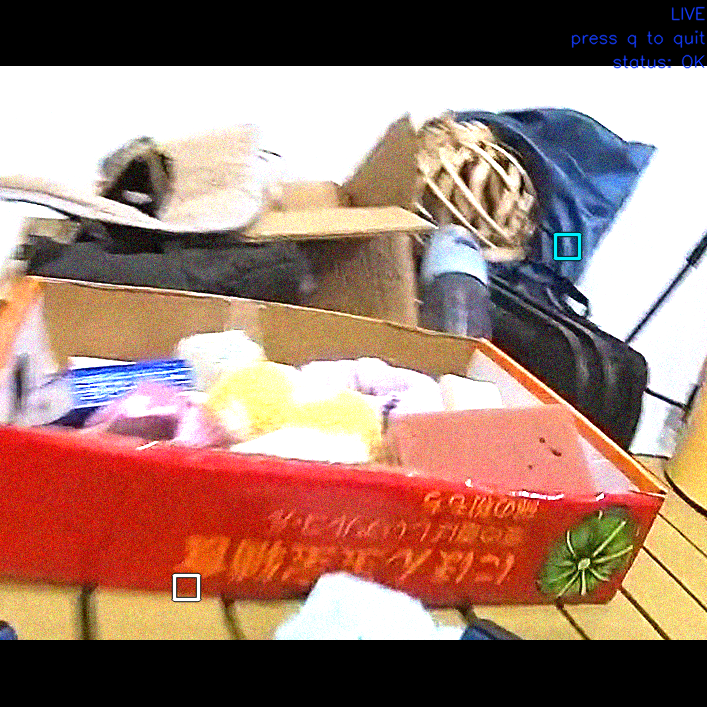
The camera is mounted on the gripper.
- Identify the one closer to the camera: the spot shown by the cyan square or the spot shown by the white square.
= spot shown by the white square
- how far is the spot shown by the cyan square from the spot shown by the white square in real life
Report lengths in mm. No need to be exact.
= 815
